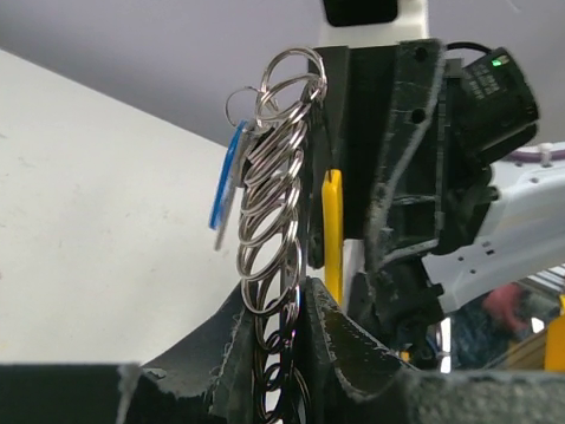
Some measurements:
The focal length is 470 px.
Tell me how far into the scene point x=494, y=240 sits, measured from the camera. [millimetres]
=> Looks like 473 mm.
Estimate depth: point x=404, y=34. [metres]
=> Maybe 0.249 m.
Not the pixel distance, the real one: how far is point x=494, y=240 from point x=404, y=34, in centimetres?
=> Best guess: 29.8 cm.
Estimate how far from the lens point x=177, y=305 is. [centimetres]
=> The depth is 53.1 cm.
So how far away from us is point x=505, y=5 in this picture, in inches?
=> Roughly 23.2 in.
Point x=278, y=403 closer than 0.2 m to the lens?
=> Yes.
